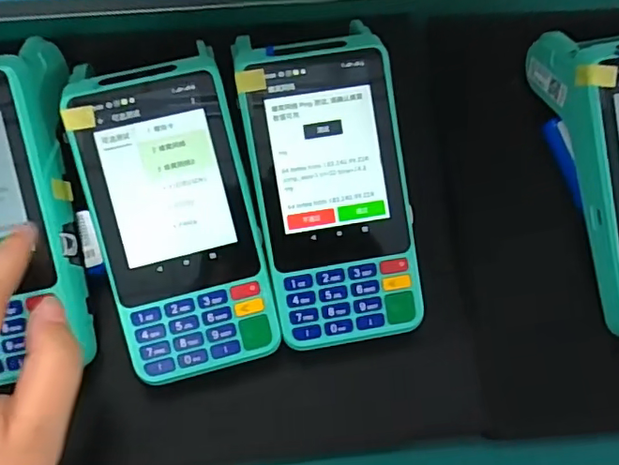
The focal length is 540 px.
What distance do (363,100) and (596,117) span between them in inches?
4.58

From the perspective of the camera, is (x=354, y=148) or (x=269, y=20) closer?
(x=354, y=148)

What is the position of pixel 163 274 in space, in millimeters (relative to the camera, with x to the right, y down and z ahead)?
(-69, 20, 257)

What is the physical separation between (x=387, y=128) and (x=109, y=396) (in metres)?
0.191

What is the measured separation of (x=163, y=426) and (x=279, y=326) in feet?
0.263

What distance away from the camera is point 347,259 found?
0.872 ft

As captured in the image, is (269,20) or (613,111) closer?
(613,111)

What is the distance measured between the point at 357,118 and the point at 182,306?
0.405 ft

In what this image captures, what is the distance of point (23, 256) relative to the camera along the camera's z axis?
8.50 inches

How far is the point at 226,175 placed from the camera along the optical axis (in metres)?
0.259

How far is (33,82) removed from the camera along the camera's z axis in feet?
0.844

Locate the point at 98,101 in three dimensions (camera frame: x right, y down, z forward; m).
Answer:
(-0.097, -0.061, 0.250)

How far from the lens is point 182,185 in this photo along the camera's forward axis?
0.844ft

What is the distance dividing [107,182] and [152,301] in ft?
0.196

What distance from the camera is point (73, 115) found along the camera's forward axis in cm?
24.8

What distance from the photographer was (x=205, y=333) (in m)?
0.259

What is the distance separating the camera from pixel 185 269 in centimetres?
25.9

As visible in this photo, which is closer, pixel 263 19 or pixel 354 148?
pixel 354 148

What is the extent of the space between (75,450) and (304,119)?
0.197m

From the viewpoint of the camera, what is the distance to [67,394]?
0.205 m

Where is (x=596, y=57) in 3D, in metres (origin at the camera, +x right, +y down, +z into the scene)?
(0.140, -0.085, 0.264)
